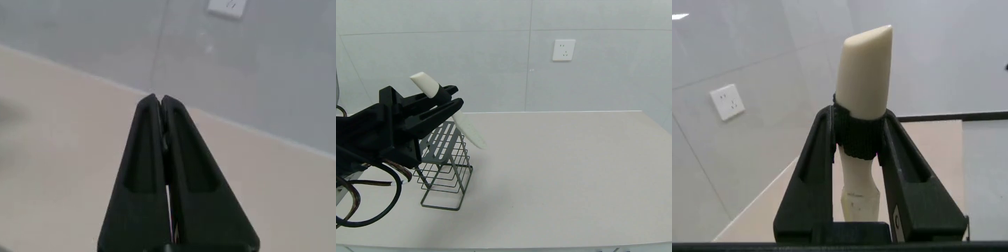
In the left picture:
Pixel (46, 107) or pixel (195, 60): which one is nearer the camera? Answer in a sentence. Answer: Depth-wise, of pixel (46, 107) and pixel (195, 60), the nearer is pixel (46, 107).
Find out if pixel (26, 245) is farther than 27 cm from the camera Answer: Yes.
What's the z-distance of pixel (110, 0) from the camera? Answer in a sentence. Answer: Looking through the camera, pixel (110, 0) is about 78.6 cm away.
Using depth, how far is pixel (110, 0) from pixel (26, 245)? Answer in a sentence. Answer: Pixel (110, 0) and pixel (26, 245) are 66.3 cm apart.
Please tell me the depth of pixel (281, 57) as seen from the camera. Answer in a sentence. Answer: Pixel (281, 57) sits 74.0 cm from the camera.
